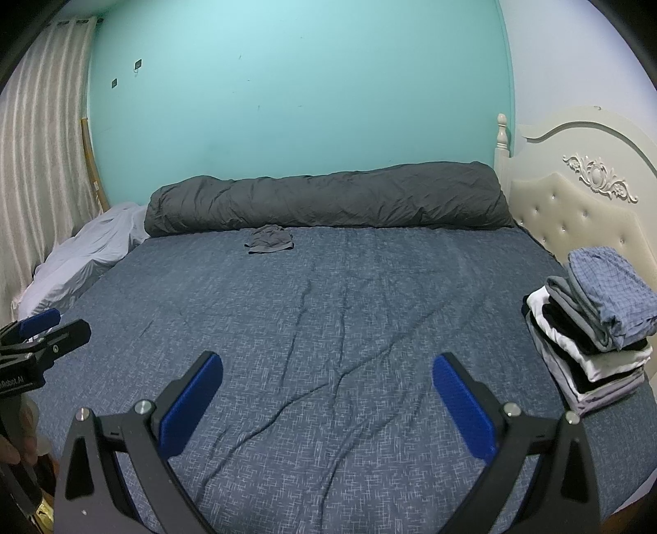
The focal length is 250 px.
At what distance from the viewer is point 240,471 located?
0.996ft

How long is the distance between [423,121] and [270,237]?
0.956 metres

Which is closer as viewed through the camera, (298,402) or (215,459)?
(215,459)

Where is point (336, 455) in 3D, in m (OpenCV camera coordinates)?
(0.017, 0.286, 0.337)

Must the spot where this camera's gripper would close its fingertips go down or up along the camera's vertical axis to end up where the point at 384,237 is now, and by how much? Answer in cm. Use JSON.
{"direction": "up", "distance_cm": 20.4}

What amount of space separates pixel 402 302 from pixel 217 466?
1.886 feet

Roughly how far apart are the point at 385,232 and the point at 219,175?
3.229 feet

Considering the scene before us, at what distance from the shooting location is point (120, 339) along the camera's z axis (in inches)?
21.47

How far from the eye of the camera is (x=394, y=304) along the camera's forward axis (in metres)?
0.646

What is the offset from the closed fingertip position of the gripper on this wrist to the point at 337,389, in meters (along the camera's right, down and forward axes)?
(0.021, 0.174, 0.324)

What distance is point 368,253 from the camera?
2.880 feet

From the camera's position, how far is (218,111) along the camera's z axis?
3.516ft

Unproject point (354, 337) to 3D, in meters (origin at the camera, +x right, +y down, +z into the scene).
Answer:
(0.064, 0.132, 0.561)

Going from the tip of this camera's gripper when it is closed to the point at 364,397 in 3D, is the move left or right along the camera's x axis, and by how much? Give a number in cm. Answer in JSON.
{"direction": "right", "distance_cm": 7.1}

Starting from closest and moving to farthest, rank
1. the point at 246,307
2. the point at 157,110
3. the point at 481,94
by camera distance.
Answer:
the point at 246,307, the point at 481,94, the point at 157,110

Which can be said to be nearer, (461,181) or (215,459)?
(215,459)

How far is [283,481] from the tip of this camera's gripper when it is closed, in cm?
33.0

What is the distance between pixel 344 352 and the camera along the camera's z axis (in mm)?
526

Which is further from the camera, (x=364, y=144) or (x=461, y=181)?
(x=364, y=144)

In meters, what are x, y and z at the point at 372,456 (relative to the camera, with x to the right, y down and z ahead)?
(0.077, 0.289, 0.334)

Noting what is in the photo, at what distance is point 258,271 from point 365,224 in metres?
0.499

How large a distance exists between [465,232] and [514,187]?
0.427 m

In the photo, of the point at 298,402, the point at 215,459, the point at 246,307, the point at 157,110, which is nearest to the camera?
the point at 215,459

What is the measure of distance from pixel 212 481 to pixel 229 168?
55.30 inches

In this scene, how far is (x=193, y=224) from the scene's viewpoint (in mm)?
1081

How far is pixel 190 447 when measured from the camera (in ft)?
1.077

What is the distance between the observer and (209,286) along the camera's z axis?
75.7 cm
